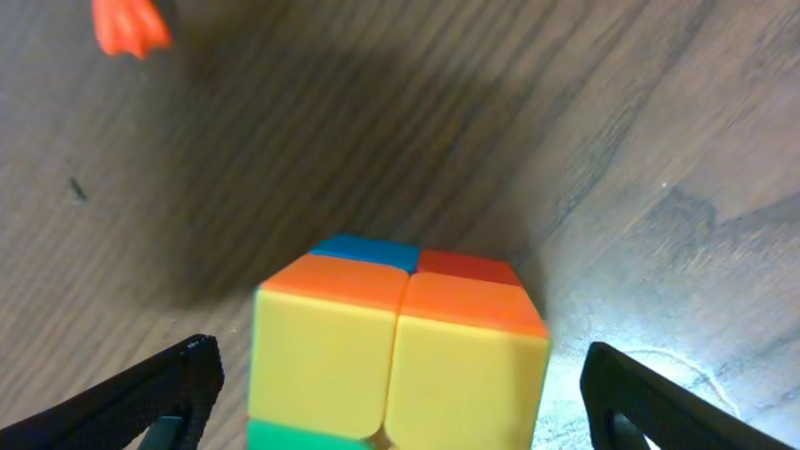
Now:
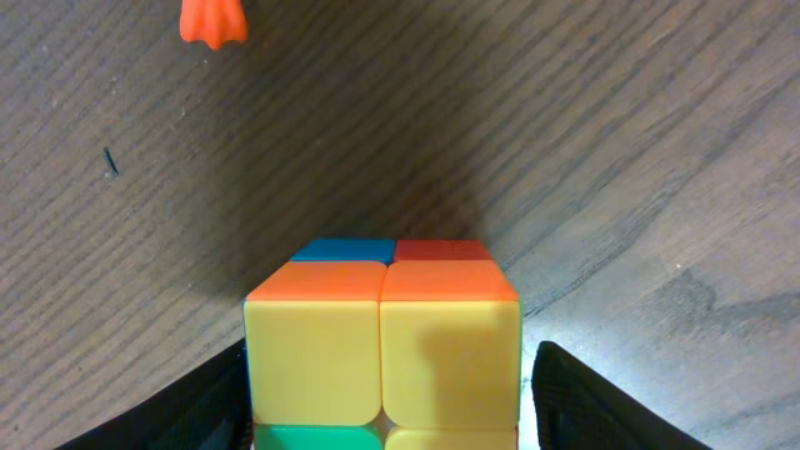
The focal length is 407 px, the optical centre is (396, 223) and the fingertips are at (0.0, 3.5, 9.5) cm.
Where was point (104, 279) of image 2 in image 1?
[92, 304]
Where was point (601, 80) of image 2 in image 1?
[529, 5]
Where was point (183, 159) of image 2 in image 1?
[140, 172]
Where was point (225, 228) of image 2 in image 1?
[190, 232]
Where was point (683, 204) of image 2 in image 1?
[652, 115]
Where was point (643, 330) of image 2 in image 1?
[639, 263]
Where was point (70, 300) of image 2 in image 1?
[66, 328]
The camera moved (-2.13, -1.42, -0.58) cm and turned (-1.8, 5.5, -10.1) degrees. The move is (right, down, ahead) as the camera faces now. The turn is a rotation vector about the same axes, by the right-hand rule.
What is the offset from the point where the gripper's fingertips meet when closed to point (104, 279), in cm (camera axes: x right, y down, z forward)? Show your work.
In image 1: (92, 304)
Lens distortion: small
Without the rotation = (92, 304) rotated by (1.8, -5.5, 10.1) degrees = (18, 235)
Shift in x = 18 - 104 = -86 px
Pixels from centre = 18 - 396 = -378 px
Depth = (focal length * move right - pixels from centre * move ahead) / shift = (407 * (-2.13) - (-378) * (-0.58)) / (-86) = (-866.91 - 219.24) / (-86) = -1086.15 / (-86) = 12.6 cm
Right of the camera = (x - centre x) * depth / focal length = (104 - 396) * 12.6 / 407 = -9.0 cm
Down from the camera = (y - centre y) * depth / focal length = (279 - 223) * 12.6 / 407 = 1.7 cm
Offset = (right, down, depth) - fingertips = (-9.0, 1.7, 12.6) - (0.0, 3.5, 9.5) = (-9.0, -1.8, 3.1) cm
Is that point where the fingertips would close? no
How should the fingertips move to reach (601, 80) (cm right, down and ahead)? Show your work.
In image 1: (529, 5)
Lens distortion: small
Without the rotation = (529, 5) rotated by (1.8, -5.5, 10.1) degrees = (525, 18)
Shift in x = 525 - 601 = -76 px
Pixels from centre = 525 - 396 = 129 px
Depth = (focal length * move right - pixels from centre * move ahead) / shift = (407 * (-2.13) - 129 * (-0.58)) / (-76) = (-866.91 - (-74.82)) / (-76) = -792.09 / (-76) = 10.4 cm
Right of the camera = (x - centre x) * depth / focal length = (601 - 396) * 10.4 / 407 = 5.2 cm
Down from the camera = (y - centre y) * depth / focal length = (80 - 223) * 10.4 / 407 = -3.7 cm
Offset = (right, down, depth) - fingertips = (5.2, -3.7, 10.4) - (0.0, 3.5, 9.5) = (5.2, -7.2, 0.9) cm
Is that point where the fingertips would close? no
